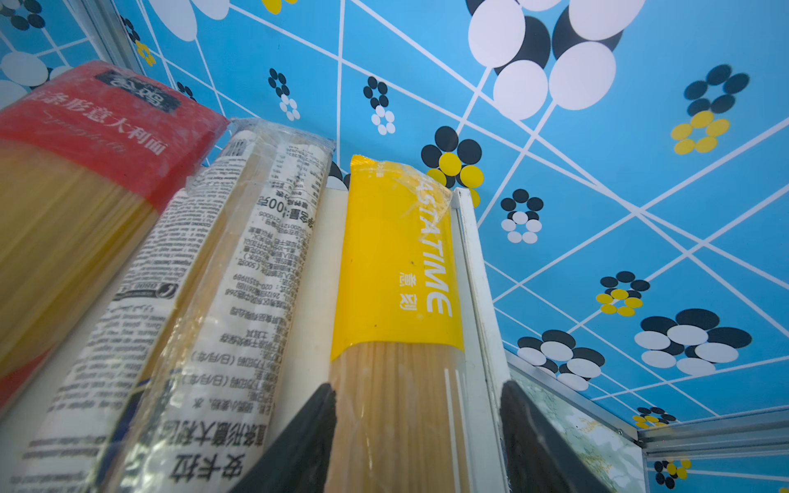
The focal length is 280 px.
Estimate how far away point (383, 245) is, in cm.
16.9
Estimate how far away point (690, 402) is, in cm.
45.5
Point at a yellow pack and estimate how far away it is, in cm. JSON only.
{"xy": [398, 302], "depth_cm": 15.2}
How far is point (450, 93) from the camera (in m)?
0.320
